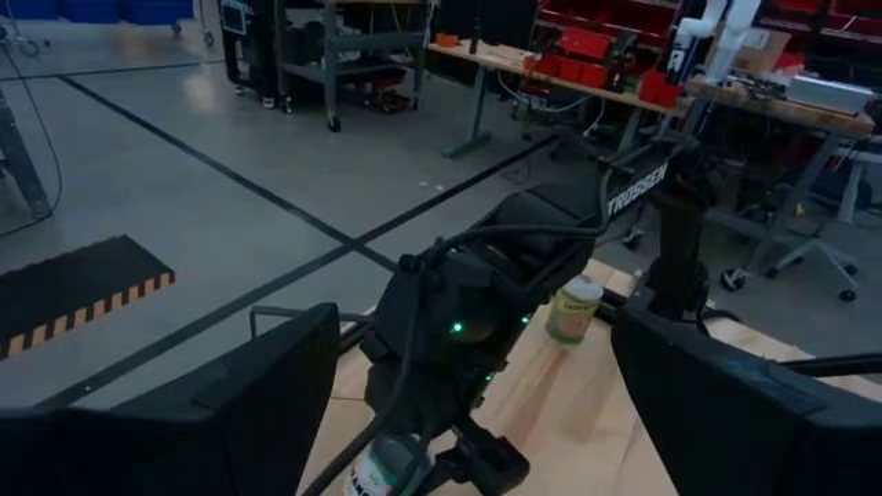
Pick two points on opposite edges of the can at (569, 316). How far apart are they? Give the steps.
Real size ~ 11.4 cm
Opposite edges: (559, 339), (588, 277)
Size in pixels = sqrt((588 - 559)**2 + (339 - 277)**2) = 68 px
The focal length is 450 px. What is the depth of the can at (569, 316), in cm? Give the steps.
Distance from the camera = focal length * real size / size in pixels = 450 * 11.4 / 68 = 75.4 cm
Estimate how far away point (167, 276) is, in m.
1.985
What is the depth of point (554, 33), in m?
3.266
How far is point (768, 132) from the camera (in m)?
2.540
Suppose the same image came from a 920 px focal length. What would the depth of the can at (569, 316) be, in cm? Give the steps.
Distance from the camera = focal length * real size / size in pixels = 920 * 11.4 / 68 = 154.2 cm
